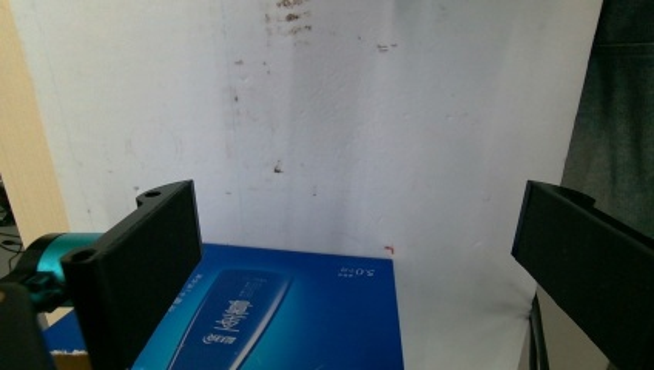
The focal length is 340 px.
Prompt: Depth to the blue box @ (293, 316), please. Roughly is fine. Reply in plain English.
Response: In camera coordinates, the blue box @ (293, 316) has a depth of 0.25 metres.

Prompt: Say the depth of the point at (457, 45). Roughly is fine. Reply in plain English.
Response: The distance between the lens and the point at (457, 45) is 0.27 metres.

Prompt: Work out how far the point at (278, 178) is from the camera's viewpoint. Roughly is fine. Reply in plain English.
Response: Relative to the camera, the point at (278, 178) sits at a depth of 0.33 metres.

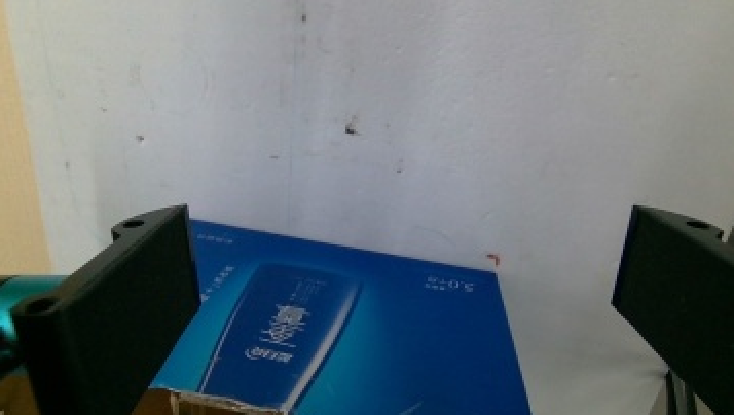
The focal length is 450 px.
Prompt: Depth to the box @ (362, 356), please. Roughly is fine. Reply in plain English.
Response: In camera coordinates, the box @ (362, 356) has a depth of 0.22 metres.

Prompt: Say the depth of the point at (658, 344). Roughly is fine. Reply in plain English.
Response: The distance between the lens and the point at (658, 344) is 0.09 metres.

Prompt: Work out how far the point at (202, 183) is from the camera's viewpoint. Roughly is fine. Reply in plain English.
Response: Relative to the camera, the point at (202, 183) sits at a depth of 0.33 metres.

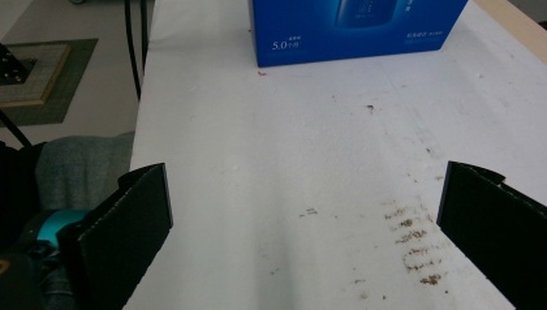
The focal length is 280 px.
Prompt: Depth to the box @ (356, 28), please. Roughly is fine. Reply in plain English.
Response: In camera coordinates, the box @ (356, 28) has a depth of 0.33 metres.

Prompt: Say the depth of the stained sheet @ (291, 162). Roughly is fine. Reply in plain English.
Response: The distance between the lens and the stained sheet @ (291, 162) is 0.28 metres.

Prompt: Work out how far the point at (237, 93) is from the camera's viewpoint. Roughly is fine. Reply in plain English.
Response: Relative to the camera, the point at (237, 93) sits at a depth of 0.33 metres.

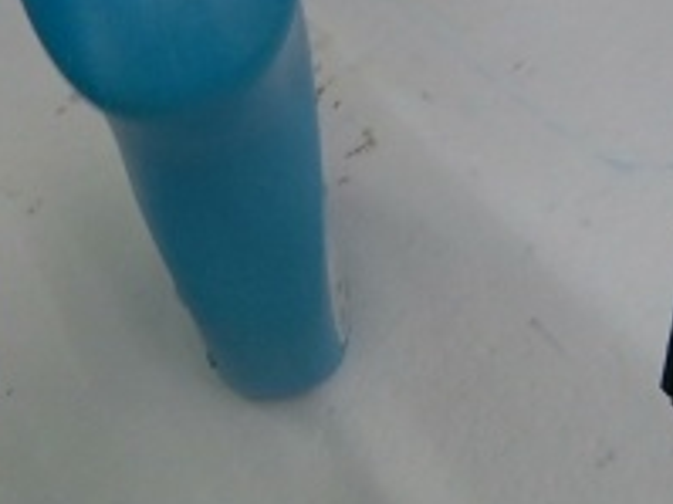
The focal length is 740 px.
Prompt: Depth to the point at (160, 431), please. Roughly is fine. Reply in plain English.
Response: In camera coordinates, the point at (160, 431) has a depth of 0.23 metres.

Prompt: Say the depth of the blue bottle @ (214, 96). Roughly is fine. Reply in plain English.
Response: The distance between the lens and the blue bottle @ (214, 96) is 0.12 metres.

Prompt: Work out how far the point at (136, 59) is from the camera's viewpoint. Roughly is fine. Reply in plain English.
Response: Relative to the camera, the point at (136, 59) sits at a depth of 0.11 metres.

